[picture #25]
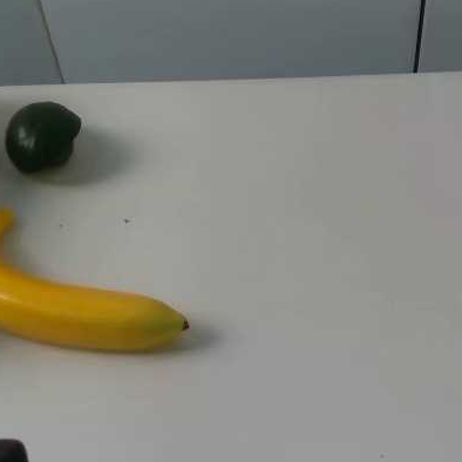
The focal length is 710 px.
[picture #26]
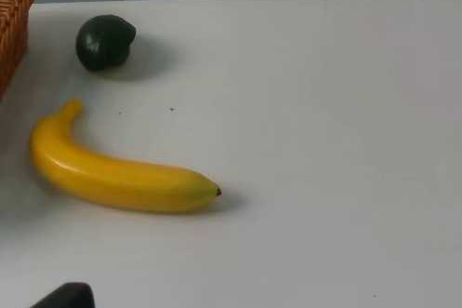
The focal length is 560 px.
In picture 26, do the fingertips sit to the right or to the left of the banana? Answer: Right.
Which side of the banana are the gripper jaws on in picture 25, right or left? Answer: Right.
